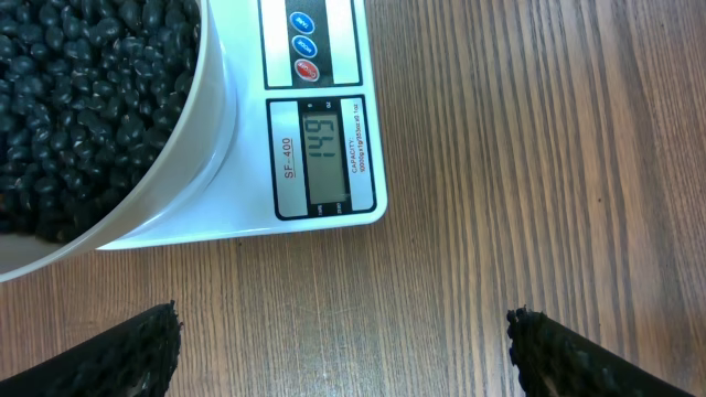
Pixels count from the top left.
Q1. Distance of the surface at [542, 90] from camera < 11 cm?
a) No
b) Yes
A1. a

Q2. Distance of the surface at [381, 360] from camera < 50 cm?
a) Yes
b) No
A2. a

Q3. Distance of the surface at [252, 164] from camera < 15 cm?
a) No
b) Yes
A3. a

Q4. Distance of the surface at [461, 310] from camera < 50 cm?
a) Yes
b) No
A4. a

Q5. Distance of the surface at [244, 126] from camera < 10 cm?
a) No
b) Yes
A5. a

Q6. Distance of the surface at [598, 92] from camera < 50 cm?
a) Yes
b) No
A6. a

